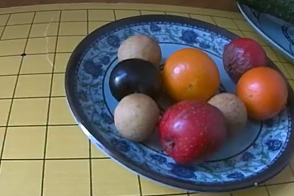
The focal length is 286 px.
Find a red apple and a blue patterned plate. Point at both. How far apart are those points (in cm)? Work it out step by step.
Red apple: pixel (191, 132), depth ≈ 11.8 cm
Blue patterned plate: pixel (281, 152), depth ≈ 13.5 cm
Gap across the image ≈ 6.0 cm
Depth gap = 13.5 - 11.8 = 1.7 cm
Distance = √(gap across the image² + depth gap²) = √(6.0² + 1.7²) = 6.2 cm
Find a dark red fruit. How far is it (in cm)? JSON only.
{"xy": [244, 53], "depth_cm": 15.8}
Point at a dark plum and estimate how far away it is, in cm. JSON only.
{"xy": [134, 80], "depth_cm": 14.4}
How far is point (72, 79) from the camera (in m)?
0.159
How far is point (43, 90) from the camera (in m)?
0.174
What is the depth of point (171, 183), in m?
0.119
